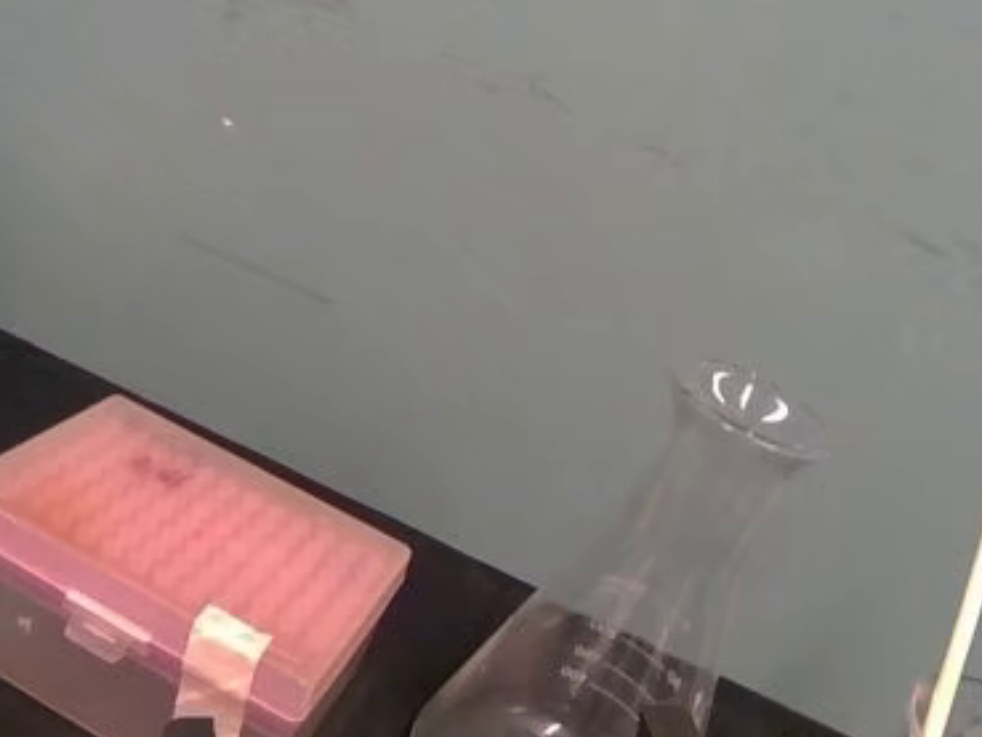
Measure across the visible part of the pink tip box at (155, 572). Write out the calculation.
Physical size: about 9.4 cm
Edges: (69, 716), (229, 452)
Size in pixels = sqrt((229 - 69)^2 + (716 - 452)^2) = 309 px
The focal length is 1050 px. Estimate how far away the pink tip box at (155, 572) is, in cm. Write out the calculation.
Distance = focal length * physical size / size in pixels = 1050 * 9.4 / 309 = 31.9 cm
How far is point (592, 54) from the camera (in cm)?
61.0
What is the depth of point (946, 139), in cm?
56.4
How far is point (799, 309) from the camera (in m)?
0.617
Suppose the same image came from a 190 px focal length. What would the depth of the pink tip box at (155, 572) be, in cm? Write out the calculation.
Distance = focal length * physical size / size in pixels = 190 * 9.4 / 309 = 5.8 cm
